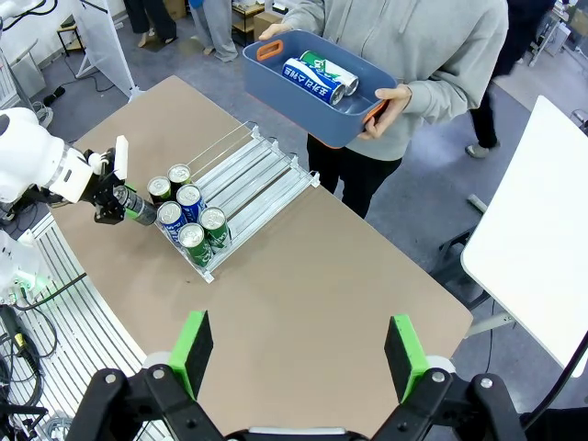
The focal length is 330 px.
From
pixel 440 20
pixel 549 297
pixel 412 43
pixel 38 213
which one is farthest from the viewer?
pixel 38 213

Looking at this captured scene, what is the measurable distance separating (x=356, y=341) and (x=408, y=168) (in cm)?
157.7

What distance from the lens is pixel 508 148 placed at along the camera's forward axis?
2.189 meters

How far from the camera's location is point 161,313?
0.685 metres

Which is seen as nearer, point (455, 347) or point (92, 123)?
point (455, 347)

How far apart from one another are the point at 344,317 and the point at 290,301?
123mm

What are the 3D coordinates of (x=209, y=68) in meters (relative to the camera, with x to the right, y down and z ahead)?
(-0.636, -1.217, 2.252)

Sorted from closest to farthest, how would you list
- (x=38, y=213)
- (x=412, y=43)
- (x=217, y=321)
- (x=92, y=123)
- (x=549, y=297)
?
(x=412, y=43) → (x=217, y=321) → (x=549, y=297) → (x=38, y=213) → (x=92, y=123)

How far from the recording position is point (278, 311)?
0.707 m

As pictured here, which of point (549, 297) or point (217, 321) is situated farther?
point (549, 297)

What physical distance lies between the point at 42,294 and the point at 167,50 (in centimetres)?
232.6

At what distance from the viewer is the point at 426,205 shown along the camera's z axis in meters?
1.898

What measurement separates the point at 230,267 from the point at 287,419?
359mm

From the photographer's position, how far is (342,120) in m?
0.584

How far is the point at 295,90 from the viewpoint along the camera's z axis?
23.81 inches

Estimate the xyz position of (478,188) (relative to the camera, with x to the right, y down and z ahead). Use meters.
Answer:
(1.250, -0.273, 1.985)

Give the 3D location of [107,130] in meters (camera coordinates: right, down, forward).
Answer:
(-0.587, -0.310, 0.899)

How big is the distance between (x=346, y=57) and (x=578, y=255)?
98.1 centimetres

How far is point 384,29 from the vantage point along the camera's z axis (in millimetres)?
585

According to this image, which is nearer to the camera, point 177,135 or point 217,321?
point 217,321

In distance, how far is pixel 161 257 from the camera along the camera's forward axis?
2.431 ft

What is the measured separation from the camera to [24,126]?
0.358m

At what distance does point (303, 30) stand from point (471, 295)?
1594 mm
